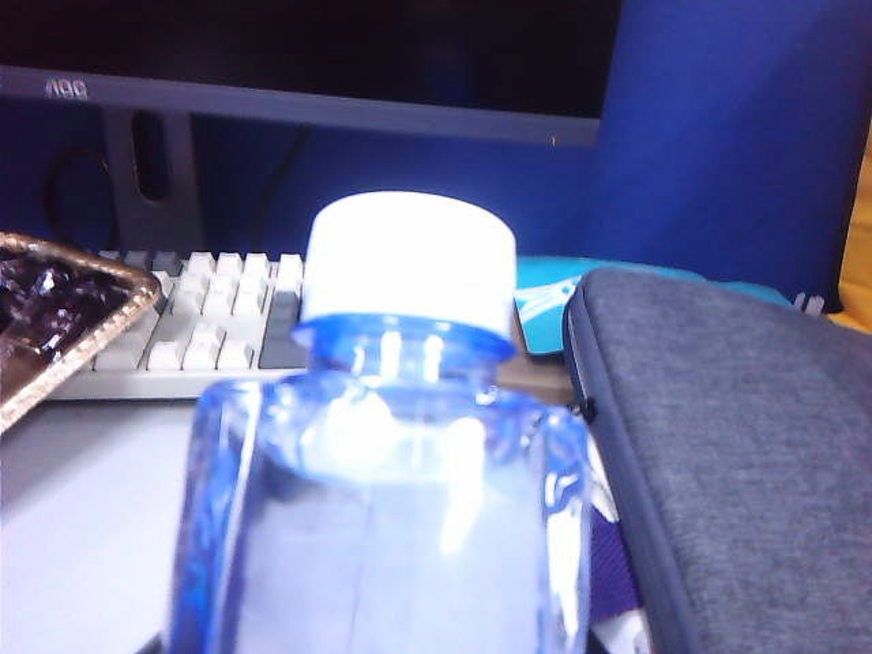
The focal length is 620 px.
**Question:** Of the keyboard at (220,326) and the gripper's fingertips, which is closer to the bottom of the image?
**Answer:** The gripper's fingertips are closer to the bottom edge than the keyboard at (220,326).

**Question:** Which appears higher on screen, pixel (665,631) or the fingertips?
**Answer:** In the picture, the fingertips appear higher than pixel (665,631).

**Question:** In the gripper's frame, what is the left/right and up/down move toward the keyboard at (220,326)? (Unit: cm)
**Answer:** Move the gripper 14.5cm to the left and 13.3cm down.

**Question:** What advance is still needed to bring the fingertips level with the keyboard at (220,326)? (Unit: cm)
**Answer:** Approx. 28.4cm.

